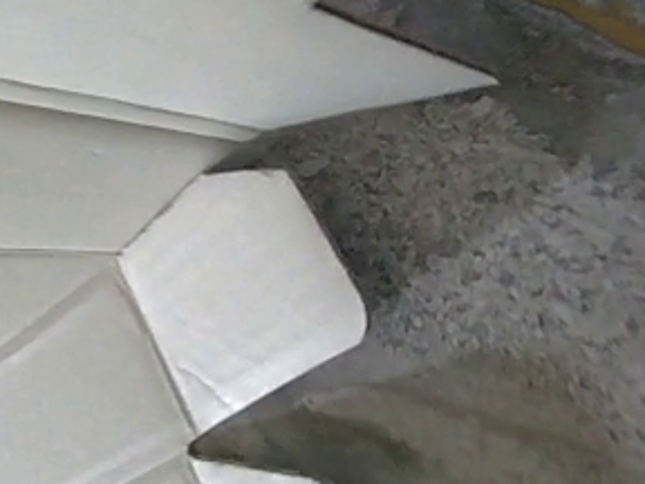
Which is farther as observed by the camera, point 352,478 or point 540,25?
point 352,478

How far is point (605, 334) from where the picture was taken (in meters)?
0.12

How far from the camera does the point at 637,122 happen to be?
12.0 centimetres

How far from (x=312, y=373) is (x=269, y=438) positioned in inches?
0.61

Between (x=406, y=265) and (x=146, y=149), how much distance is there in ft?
0.14

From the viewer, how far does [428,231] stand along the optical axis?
0.14 metres

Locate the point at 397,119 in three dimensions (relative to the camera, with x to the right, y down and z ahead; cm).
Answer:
(1.1, -1.9, 13.7)

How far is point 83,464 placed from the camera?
0.571 feet

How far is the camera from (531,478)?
131 millimetres

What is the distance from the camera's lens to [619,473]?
0.410 feet

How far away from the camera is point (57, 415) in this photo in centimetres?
17.7

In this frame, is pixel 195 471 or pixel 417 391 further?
pixel 195 471

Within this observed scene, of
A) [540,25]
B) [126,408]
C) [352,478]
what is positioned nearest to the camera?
[540,25]

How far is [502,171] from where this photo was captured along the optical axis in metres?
0.13

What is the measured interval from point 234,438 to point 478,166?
0.07 metres

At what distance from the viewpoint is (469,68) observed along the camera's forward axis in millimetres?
128

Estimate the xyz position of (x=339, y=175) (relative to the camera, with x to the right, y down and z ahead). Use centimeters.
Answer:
(0.2, -1.1, 14.2)

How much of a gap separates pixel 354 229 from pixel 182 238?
33 mm

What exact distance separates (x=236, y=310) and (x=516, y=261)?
0.162ft

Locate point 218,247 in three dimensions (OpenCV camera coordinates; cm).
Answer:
(-1.8, 0.1, 15.2)

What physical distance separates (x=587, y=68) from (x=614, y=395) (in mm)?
45

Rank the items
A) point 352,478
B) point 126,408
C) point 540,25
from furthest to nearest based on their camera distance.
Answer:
point 126,408, point 352,478, point 540,25
